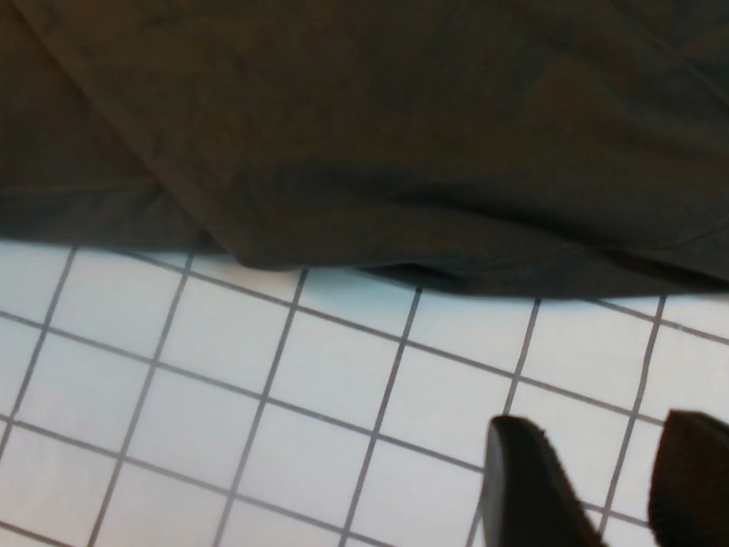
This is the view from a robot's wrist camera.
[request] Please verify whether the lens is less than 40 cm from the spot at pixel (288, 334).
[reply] Yes
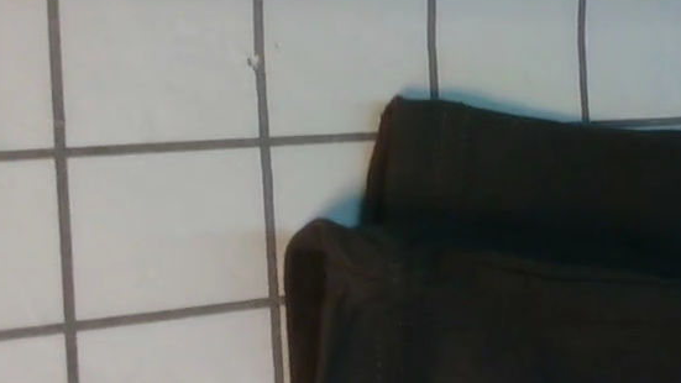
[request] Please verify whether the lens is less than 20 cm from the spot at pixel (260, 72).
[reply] No
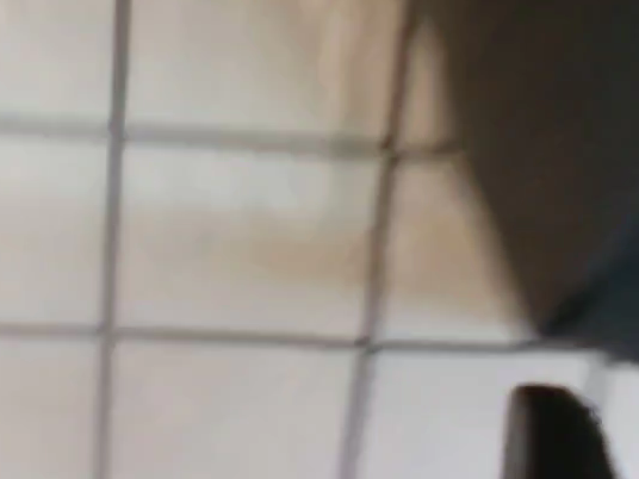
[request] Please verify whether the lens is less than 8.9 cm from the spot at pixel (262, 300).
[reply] No
